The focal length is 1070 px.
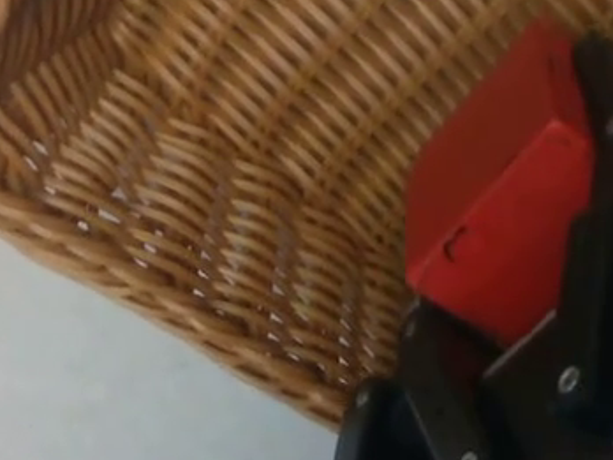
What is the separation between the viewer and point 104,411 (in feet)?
1.269

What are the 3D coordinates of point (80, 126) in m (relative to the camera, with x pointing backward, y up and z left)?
(-0.280, 0.026, 0.056)

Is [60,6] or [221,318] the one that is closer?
[60,6]

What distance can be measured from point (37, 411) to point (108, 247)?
0.141 m

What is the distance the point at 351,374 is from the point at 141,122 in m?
0.088

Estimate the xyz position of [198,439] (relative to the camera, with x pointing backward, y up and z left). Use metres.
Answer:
(-0.393, -0.077, 0.040)

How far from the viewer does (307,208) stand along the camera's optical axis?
0.313 metres

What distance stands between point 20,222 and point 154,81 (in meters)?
0.060

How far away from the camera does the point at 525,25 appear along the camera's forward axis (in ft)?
0.916

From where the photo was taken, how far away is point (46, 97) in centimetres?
27.0

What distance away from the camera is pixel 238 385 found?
377 millimetres

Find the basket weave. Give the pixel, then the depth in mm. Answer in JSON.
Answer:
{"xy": [71, 131], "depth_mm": 278}

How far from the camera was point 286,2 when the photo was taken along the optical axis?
0.924ft

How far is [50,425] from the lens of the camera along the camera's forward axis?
392 millimetres

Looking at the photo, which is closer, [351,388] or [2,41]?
[2,41]

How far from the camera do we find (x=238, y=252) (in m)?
0.292

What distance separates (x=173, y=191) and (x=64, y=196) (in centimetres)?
3.1

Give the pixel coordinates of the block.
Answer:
(495, 214)

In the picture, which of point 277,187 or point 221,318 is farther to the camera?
point 277,187
